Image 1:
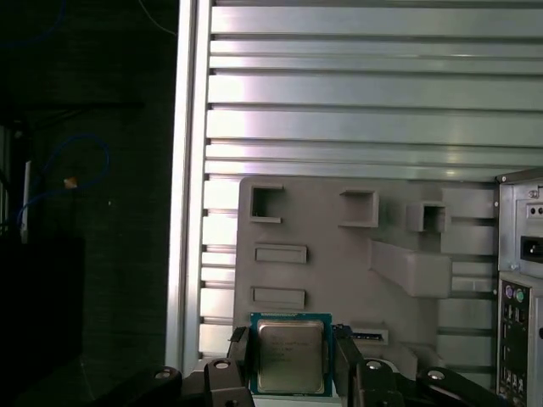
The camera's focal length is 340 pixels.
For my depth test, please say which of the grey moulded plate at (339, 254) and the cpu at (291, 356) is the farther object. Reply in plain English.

The grey moulded plate, by depth.

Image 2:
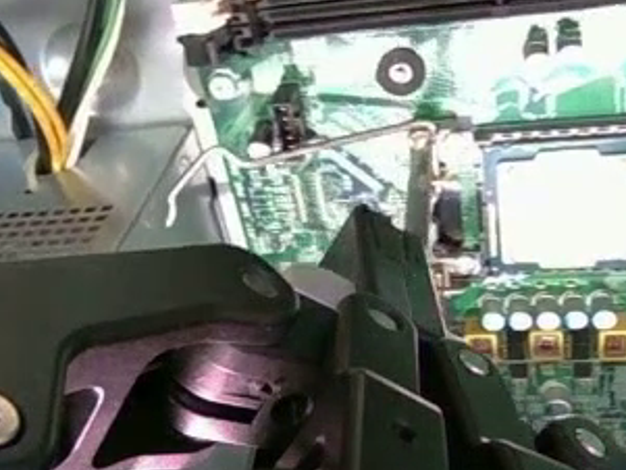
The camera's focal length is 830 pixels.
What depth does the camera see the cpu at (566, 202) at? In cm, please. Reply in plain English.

I'd say 20.4 cm.

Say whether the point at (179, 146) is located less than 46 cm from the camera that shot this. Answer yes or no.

yes

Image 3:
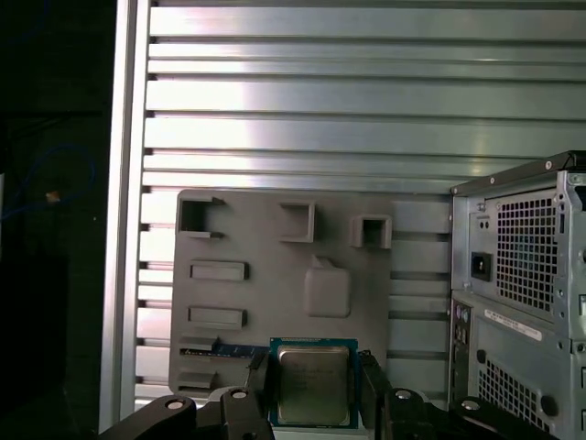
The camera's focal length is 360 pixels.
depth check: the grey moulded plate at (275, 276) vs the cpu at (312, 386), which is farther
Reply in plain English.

That would be the grey moulded plate.

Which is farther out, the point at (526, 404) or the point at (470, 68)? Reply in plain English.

The point at (470, 68) sits farther back.

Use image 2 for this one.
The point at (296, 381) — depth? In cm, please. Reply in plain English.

That's 11.4 cm.

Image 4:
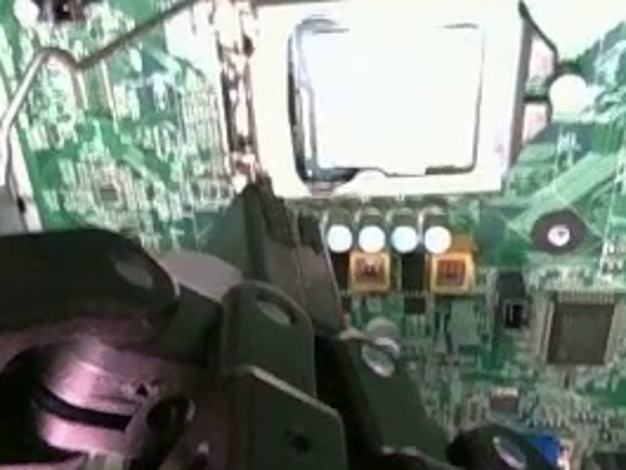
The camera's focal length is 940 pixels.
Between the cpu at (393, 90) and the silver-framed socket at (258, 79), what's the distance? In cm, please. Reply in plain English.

Somewhere around 2.8 cm.

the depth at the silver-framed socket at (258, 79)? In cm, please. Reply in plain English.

Somewhere near 19.7 cm.

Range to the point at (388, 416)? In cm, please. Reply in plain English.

Estimated at 11.5 cm.

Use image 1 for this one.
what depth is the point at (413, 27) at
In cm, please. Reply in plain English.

It's roughly 36.7 cm from the lens.

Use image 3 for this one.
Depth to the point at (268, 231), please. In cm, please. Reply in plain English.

That's 36.5 cm.

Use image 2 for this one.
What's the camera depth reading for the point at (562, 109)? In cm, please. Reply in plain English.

That's 19.7 cm.

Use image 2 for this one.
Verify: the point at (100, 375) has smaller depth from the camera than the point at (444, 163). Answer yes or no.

yes

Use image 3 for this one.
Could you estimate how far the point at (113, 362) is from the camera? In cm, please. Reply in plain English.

37.8 cm, roughly.

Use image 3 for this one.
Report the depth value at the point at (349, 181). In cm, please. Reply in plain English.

Around 37.0 cm.

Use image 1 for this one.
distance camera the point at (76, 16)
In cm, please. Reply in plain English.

The point at (76, 16) sits about 129.2 cm away.

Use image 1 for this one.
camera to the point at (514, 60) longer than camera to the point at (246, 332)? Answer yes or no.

yes

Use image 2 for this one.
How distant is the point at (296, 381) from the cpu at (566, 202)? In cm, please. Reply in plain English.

The distance is about 11.4 cm.

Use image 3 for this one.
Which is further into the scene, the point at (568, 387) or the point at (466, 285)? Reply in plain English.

The point at (466, 285) is farther.

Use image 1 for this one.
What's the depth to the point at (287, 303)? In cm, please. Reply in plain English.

35.1 cm, roughly.

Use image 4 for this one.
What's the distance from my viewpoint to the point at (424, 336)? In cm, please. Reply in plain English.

The point at (424, 336) sits about 24.5 cm away.

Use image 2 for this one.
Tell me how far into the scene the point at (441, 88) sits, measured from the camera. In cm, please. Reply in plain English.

The depth is 19.9 cm.

